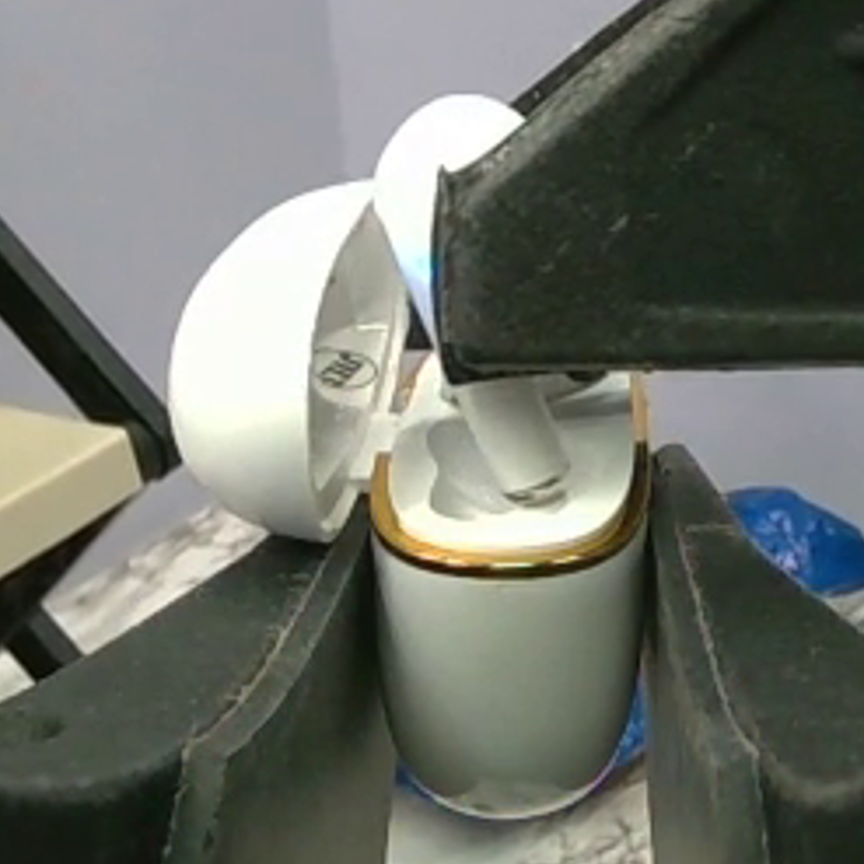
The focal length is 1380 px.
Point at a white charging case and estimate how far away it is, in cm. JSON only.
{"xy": [306, 414], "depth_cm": 10.3}
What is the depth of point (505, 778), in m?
0.11
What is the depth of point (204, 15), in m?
0.82
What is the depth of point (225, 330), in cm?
10.6
